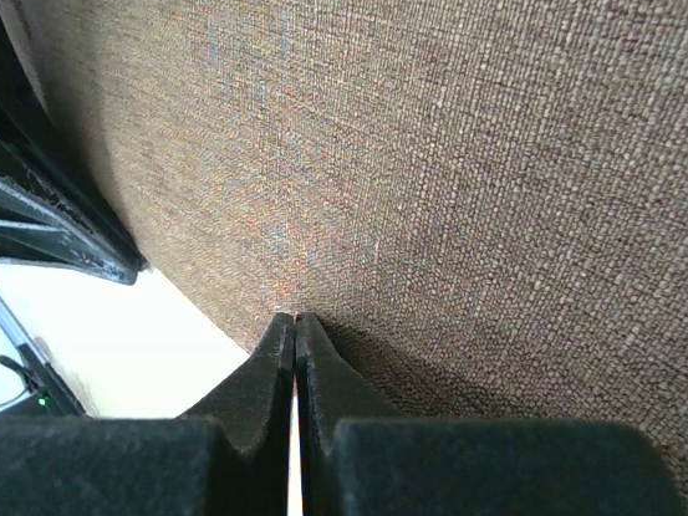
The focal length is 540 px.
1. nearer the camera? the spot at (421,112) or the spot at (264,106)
spot at (421,112)
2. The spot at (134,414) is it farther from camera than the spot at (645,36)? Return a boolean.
True
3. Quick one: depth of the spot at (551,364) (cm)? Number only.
10.0
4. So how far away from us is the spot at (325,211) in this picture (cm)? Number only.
12.9
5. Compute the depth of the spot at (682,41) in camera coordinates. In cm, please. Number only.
7.0
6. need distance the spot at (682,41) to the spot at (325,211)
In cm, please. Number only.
7.6
